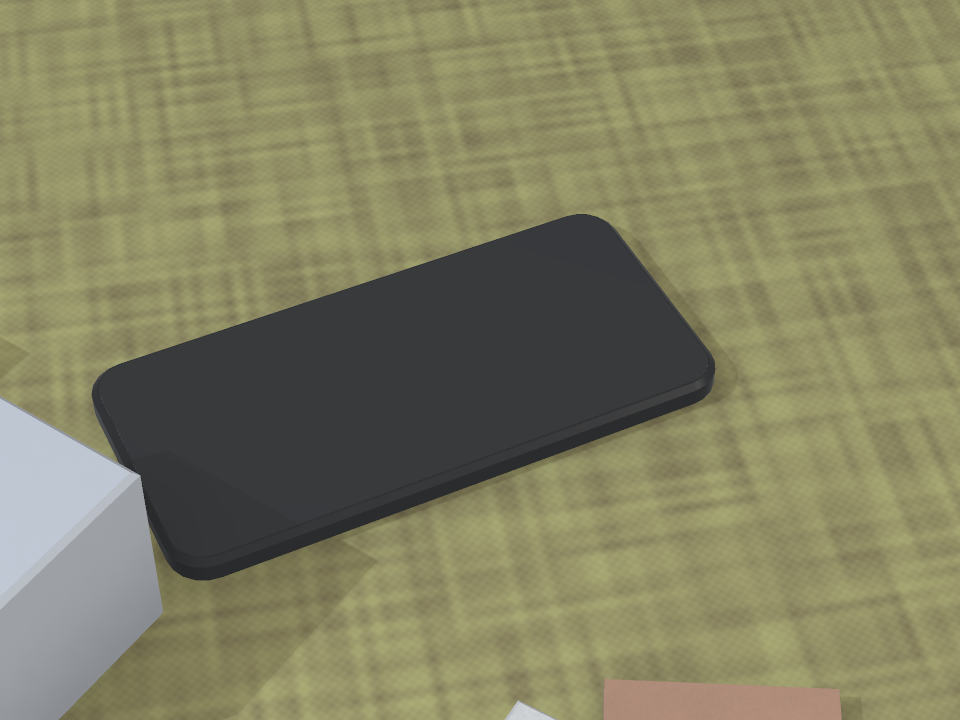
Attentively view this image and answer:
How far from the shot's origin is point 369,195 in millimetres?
614

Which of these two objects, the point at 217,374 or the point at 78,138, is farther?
the point at 78,138

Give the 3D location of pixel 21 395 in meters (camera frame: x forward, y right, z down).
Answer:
(0.561, -0.119, 0.009)

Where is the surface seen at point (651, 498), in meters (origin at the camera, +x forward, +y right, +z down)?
(0.538, 0.043, 0.034)

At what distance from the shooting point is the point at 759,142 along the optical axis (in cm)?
63.1

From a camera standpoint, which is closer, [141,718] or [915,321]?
[141,718]

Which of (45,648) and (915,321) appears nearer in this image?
(45,648)

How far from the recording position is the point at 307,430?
54.2 cm

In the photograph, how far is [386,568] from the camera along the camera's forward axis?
1.714 feet

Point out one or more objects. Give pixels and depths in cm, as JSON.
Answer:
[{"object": "phone", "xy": [396, 393], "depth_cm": 55.1}]

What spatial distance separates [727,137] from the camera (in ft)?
2.075

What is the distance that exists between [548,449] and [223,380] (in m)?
0.085

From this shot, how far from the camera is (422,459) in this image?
0.535 m

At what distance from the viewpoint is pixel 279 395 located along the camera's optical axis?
1.804 feet

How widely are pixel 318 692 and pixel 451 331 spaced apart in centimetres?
11.2

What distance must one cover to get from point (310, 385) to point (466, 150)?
0.356 feet

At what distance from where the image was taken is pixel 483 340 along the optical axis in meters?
0.564

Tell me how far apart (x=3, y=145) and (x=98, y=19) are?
63 millimetres
